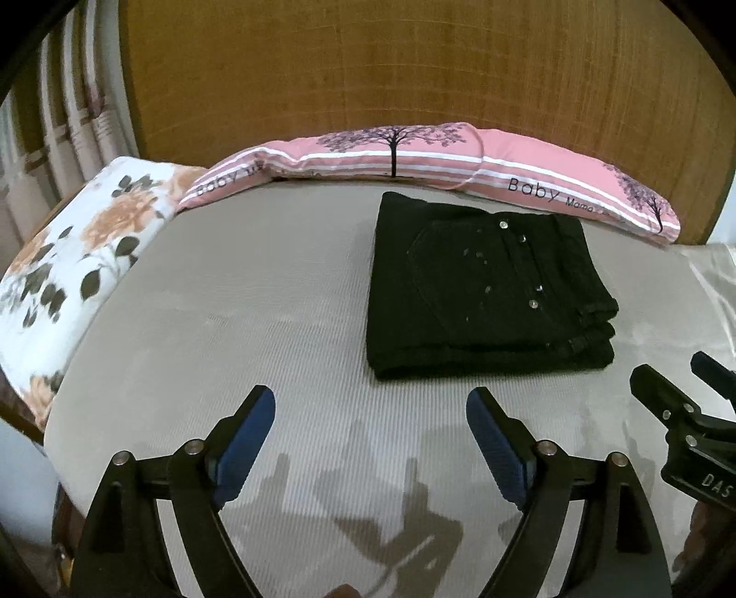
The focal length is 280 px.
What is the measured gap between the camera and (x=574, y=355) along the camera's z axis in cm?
21.4

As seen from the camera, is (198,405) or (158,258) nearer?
(198,405)

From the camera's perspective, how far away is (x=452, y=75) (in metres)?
0.411

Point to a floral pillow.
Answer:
(69, 258)

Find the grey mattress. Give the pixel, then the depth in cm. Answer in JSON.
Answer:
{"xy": [230, 299], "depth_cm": 29.8}

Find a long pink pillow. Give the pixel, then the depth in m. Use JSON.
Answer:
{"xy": [437, 161], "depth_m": 0.397}

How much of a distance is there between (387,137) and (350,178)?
0.324 feet

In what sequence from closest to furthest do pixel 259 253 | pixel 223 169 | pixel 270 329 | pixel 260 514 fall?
pixel 260 514
pixel 270 329
pixel 259 253
pixel 223 169

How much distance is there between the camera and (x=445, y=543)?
0.145 m

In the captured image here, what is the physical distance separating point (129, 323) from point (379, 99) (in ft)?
2.026

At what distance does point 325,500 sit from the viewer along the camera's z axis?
6.71 inches

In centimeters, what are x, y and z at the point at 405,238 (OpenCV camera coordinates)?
(4.0, -7.8, 29.9)

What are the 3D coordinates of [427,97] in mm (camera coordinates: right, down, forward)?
(124, -446, 465)

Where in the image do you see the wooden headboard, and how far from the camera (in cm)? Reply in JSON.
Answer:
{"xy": [391, 69], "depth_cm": 42.7}

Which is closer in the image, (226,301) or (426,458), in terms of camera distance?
(426,458)

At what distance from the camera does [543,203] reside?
0.398 m

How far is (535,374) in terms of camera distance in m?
0.228

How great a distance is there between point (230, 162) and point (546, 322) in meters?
0.555

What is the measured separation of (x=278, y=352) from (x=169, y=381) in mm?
124

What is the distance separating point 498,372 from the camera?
229 millimetres

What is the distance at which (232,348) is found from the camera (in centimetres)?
25.6
